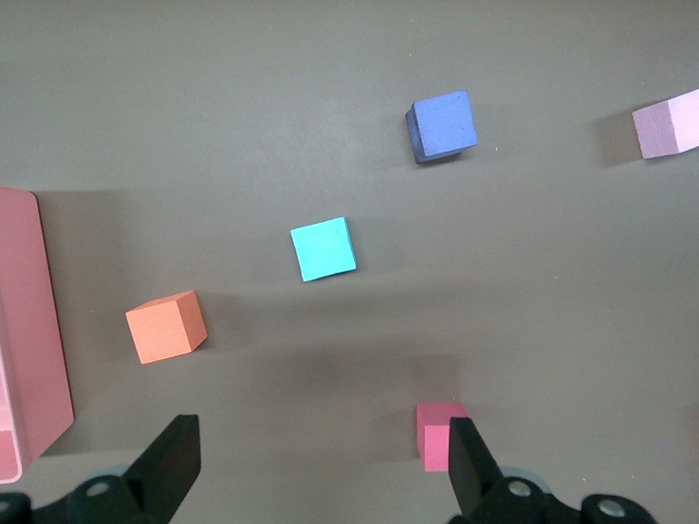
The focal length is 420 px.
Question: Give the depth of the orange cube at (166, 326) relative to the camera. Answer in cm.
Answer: About 47.1 cm

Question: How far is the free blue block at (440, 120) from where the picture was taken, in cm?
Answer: About 45.2 cm

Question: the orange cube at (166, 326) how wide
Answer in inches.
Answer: About 3.1 in

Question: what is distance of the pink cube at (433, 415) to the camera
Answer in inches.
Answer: About 20.8 in

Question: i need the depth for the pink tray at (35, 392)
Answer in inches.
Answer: About 18.7 in

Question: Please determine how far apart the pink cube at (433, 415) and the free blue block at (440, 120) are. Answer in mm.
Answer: About 350 mm

